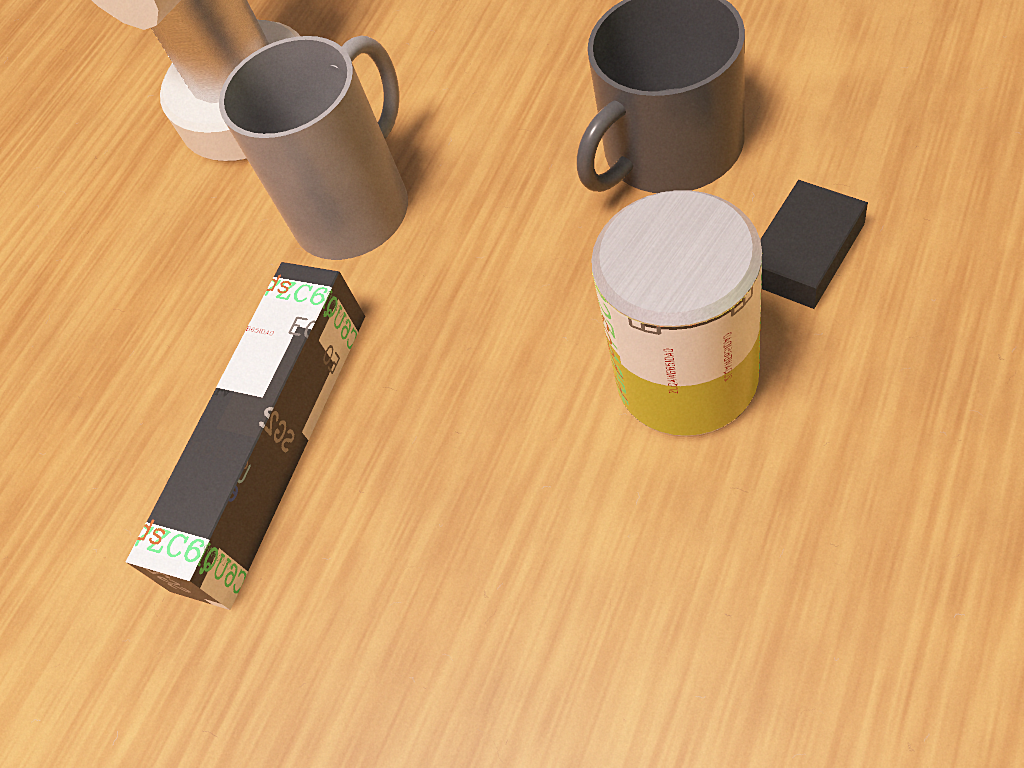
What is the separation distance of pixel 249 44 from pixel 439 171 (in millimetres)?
147

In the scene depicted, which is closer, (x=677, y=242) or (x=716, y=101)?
(x=677, y=242)

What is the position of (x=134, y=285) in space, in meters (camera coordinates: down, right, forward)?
(-0.063, -0.242, 0.642)

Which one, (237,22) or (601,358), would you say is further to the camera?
(237,22)

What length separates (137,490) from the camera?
56.2 cm

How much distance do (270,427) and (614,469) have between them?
0.584ft

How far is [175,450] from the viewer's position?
1.872 feet

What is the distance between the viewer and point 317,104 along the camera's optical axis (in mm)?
607

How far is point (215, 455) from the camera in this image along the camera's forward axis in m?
0.507

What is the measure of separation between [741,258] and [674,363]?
55 millimetres

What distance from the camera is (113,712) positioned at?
0.498m

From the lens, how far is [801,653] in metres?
0.448

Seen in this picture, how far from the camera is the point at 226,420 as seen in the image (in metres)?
0.517

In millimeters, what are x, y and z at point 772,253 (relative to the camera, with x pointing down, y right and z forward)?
(-69, 139, 534)

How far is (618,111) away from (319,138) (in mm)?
162

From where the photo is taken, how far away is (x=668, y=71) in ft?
2.030

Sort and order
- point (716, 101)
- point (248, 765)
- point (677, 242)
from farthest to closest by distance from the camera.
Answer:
point (716, 101) → point (248, 765) → point (677, 242)
